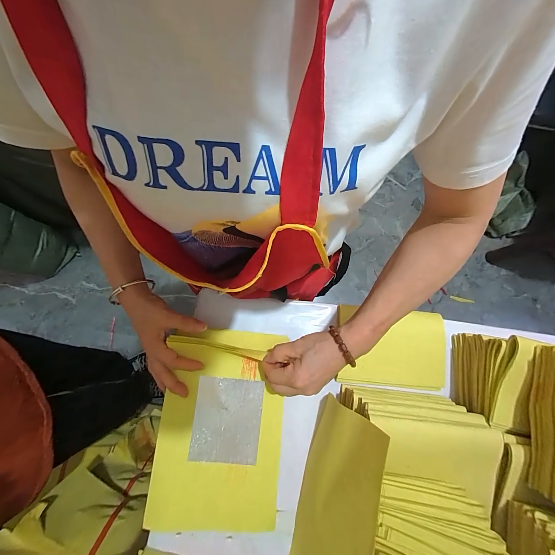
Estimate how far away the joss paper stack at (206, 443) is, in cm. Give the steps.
Opposite edges: (222, 330), (208, 530)
Actual size ≈ 26.1 cm
Size in the image = √((222 − 208)² + (530 − 330)²) = 200 px
Focal length ≈ 250 px
Depth = focal length × actual size / size in the image = 250 × 26.1 / 200 = 32.6 cm
